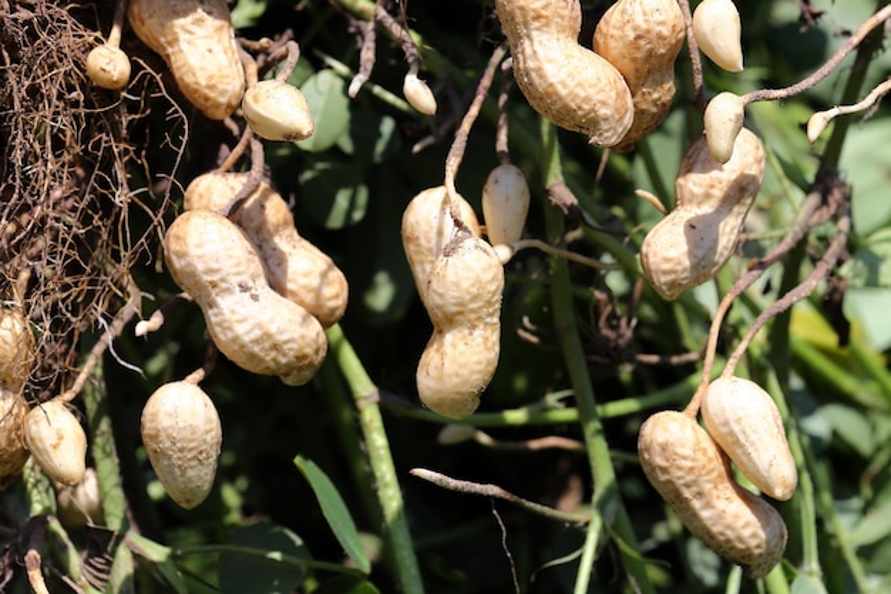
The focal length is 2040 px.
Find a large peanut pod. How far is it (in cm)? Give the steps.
Pixel: (242, 299)
Edges: (175, 218), (309, 379)
Apparent span = √((309 - 175)² + (379 - 218)²) = 209 px
Actual span ≈ 3.8 cm
Distance from the camera = focal length × actual span / apparent span = 2040 × 3.8 / 209 = 37.1 cm
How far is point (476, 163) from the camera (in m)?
0.474
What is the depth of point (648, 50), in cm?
36.3
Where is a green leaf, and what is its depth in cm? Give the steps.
Pixel: (335, 512)
Edges: (302, 456), (367, 571)
Apparent span = √((367 - 302)² + (571 - 456)²) = 132 px
Actual span ≈ 2.7 cm
Distance from the camera = focal length × actual span / apparent span = 2040 × 2.7 / 132 = 41.7 cm
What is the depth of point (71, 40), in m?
0.384
